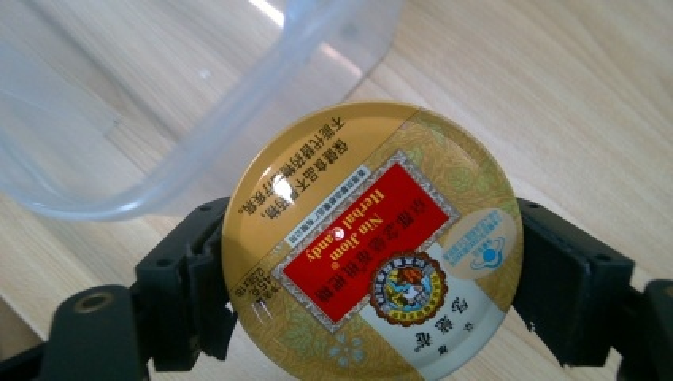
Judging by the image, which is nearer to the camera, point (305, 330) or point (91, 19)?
point (305, 330)

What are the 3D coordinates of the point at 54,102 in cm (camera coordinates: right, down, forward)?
(-17.2, -5.4, 20.9)

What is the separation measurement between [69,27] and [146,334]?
0.242 m

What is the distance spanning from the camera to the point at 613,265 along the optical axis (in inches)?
2.44

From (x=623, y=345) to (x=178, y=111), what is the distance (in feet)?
0.721

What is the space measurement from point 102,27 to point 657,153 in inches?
13.79

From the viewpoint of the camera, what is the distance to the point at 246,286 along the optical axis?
73mm

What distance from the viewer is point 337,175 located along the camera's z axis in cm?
7.1

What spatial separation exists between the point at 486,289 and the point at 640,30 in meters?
0.248

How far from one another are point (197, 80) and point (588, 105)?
23.9 centimetres

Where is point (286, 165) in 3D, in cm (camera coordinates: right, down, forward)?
(-1.0, -0.5, 7.2)

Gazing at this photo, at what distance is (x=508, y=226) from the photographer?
0.073 meters

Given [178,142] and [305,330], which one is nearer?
[305,330]

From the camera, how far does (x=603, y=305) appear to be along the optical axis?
0.064m

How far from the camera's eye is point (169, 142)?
204 millimetres

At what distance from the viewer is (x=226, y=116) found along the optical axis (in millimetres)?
206

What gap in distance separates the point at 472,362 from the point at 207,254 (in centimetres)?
17.1

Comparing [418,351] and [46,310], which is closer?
[418,351]

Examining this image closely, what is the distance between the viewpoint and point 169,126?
0.206 m

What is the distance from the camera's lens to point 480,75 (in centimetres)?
21.1

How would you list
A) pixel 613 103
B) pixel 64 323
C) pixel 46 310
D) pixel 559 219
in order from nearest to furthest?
pixel 64 323, pixel 559 219, pixel 46 310, pixel 613 103

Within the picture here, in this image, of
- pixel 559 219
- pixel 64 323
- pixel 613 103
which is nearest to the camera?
pixel 64 323

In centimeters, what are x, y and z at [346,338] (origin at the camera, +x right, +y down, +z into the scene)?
(0.2, 3.1, 7.3)
